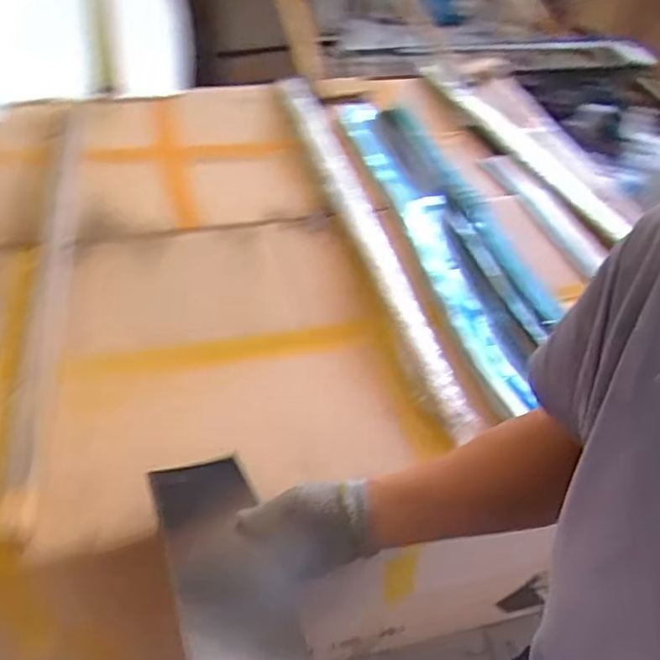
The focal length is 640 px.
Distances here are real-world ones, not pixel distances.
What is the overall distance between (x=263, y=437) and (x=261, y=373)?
9.7 centimetres

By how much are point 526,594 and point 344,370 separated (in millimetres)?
793

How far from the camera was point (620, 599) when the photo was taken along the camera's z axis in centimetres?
27.5

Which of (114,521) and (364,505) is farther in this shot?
(114,521)

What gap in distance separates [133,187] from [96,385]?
479 millimetres

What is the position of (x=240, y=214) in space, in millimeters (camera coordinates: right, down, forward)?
(-166, -214, 1189)

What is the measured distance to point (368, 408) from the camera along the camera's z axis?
83.3 cm

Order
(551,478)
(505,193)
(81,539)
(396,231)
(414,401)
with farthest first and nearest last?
(505,193) > (396,231) > (414,401) > (81,539) > (551,478)

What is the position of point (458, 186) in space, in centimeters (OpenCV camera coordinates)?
(24.4, -27.3, 122.4)

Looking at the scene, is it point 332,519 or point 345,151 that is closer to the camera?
point 332,519

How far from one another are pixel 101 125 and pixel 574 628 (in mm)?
1332

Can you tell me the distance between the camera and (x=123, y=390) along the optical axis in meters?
0.850

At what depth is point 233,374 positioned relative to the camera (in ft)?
2.887

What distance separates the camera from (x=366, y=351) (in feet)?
2.930

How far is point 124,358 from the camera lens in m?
0.877

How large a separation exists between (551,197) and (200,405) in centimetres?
83.5

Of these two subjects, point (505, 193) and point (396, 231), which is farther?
point (505, 193)

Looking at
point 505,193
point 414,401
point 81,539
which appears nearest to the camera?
point 81,539

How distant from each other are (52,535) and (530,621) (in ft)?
3.662

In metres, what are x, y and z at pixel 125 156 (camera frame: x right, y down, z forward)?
(-0.399, -0.339, 1.253)

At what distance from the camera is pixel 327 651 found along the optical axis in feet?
3.944

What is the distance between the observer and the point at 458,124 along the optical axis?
1.544 meters

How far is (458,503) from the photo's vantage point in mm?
541
